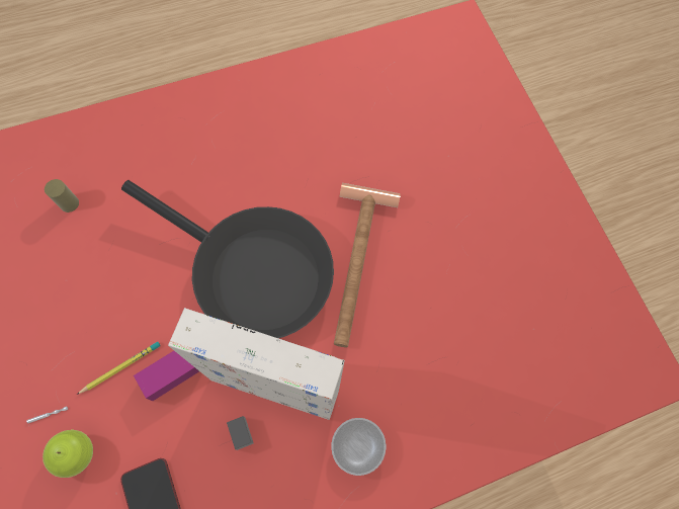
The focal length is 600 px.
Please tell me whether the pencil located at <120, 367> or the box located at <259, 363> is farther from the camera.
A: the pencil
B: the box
A

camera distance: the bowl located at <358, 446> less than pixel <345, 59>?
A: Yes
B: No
A

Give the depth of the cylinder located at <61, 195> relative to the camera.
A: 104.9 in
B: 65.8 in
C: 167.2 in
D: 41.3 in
D

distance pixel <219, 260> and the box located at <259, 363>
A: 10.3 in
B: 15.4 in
B

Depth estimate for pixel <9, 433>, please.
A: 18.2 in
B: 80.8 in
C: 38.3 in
C

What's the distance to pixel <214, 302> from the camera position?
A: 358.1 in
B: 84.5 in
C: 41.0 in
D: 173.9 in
C

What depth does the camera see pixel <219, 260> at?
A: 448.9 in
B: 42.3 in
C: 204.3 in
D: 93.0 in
B

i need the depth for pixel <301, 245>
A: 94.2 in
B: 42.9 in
B

